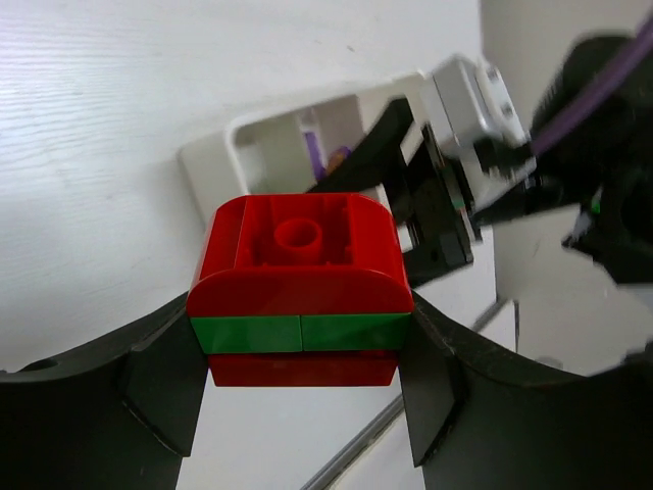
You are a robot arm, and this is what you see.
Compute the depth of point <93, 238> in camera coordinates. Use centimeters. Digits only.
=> 28.7
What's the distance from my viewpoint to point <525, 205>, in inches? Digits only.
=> 10.5
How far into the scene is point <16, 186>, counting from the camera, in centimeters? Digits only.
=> 25.3
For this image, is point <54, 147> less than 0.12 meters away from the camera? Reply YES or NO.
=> NO
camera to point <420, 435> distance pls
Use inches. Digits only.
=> 4.1
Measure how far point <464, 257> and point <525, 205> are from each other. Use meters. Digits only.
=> 0.077
